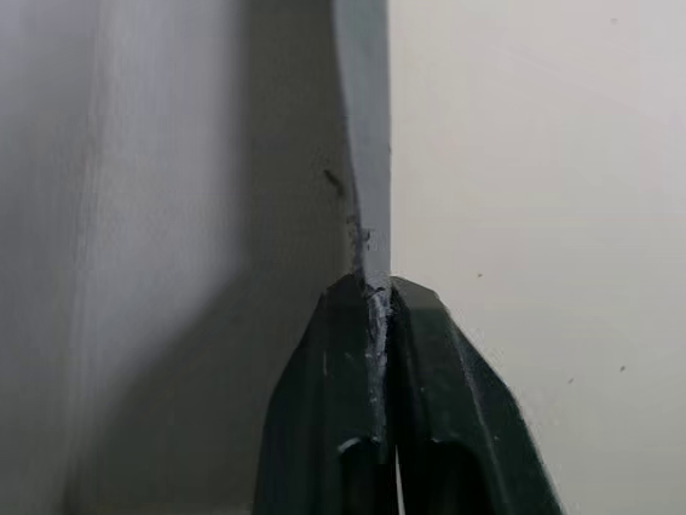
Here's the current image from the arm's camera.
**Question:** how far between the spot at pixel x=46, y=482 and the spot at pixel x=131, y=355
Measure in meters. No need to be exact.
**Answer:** approximately 0.03 m

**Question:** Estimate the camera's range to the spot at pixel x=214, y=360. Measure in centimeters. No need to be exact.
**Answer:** approximately 10 cm

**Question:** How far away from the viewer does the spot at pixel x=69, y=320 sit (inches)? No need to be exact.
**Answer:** approximately 4 in

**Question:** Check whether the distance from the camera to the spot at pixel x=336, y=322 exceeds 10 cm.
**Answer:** nope

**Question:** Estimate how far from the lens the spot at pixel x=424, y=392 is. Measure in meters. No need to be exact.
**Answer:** approximately 0.06 m

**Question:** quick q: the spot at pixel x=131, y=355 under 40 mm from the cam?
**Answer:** nope

